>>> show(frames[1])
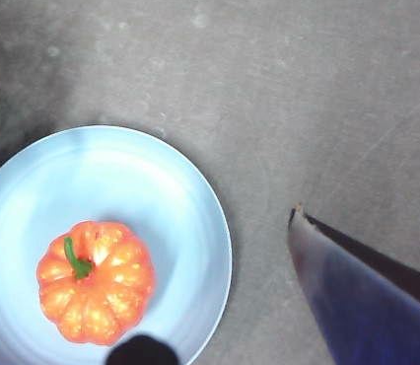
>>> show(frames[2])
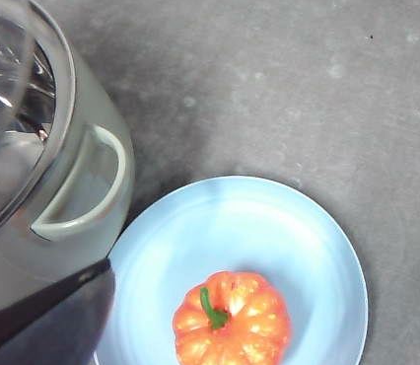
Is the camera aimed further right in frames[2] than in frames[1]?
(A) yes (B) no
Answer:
B
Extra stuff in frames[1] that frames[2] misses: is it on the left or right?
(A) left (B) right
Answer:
B
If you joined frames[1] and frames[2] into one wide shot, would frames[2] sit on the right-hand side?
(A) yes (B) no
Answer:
B
